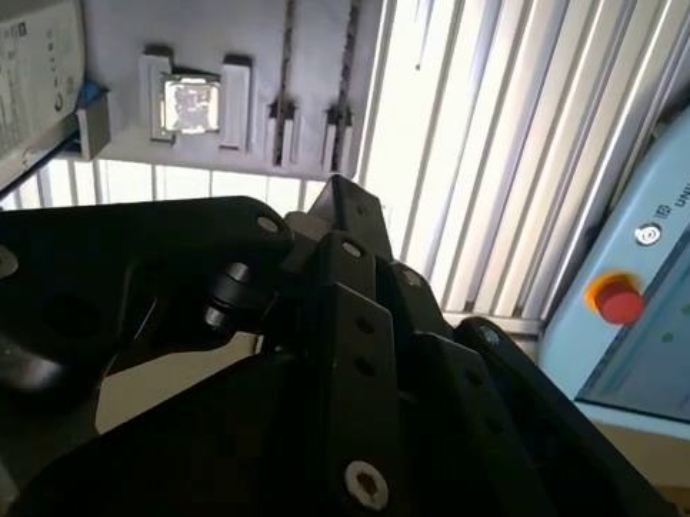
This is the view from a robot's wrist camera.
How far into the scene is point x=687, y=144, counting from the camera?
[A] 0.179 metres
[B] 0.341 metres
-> [B]
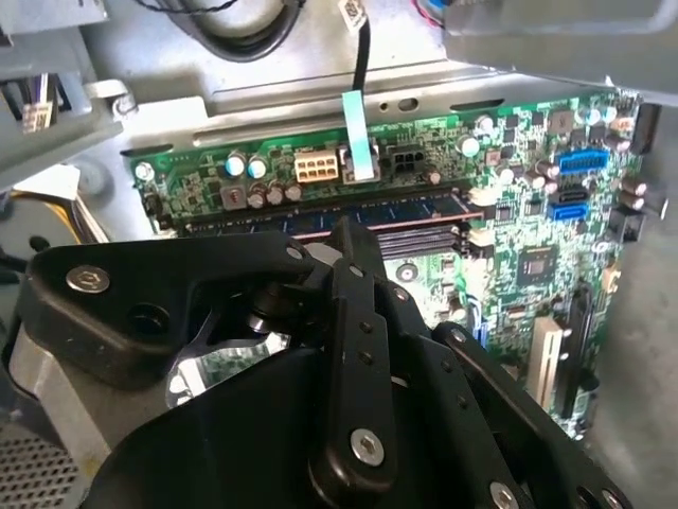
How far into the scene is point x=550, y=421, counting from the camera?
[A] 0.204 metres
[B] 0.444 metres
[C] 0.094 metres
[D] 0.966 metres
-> [C]
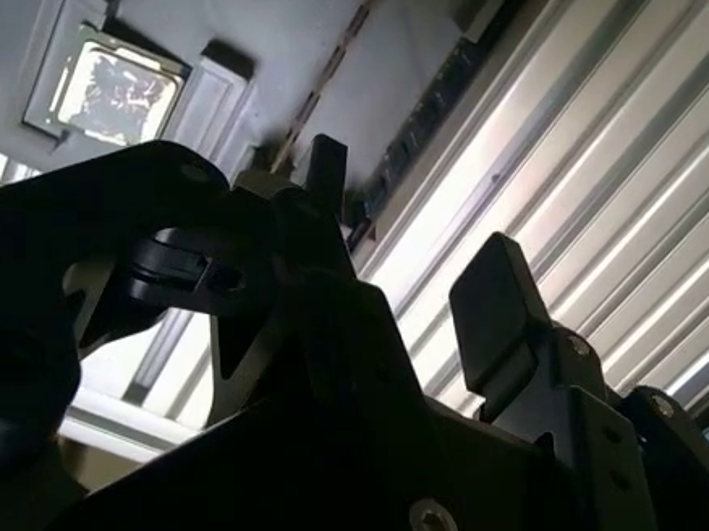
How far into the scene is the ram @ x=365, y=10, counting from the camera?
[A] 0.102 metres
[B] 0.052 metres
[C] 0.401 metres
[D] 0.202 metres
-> [D]
